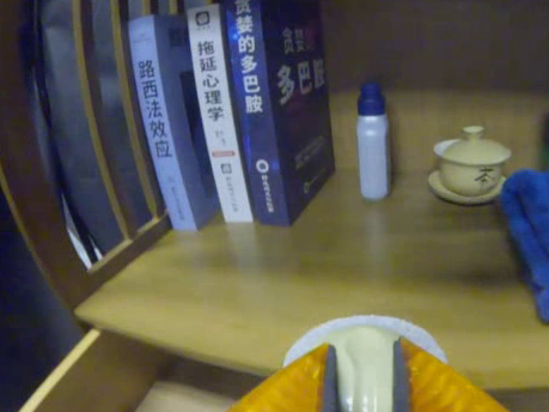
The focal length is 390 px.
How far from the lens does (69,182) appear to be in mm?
645

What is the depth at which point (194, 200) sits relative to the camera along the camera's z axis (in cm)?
41.4

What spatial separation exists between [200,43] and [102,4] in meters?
0.364

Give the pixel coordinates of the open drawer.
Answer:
(93, 406)

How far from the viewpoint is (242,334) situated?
0.260 meters

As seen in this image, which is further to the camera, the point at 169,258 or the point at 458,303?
the point at 169,258

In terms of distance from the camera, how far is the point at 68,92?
0.569 meters

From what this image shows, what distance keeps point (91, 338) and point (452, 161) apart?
15.46 inches

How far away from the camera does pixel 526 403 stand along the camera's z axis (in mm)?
252

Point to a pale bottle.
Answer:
(365, 406)

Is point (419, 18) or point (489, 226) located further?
point (419, 18)

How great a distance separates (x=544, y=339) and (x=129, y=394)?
1.179ft

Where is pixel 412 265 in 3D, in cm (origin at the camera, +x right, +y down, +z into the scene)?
(11.1, 5.6, 30.2)

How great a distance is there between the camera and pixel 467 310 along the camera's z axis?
23.8 centimetres

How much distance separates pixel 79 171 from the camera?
0.632 meters

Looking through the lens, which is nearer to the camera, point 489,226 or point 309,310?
point 309,310

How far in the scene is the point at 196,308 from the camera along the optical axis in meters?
0.295

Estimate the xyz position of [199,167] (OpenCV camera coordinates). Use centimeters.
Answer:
(-8.2, -4.7, 41.3)

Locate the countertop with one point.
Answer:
(310, 279)

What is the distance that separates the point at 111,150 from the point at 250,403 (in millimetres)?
313
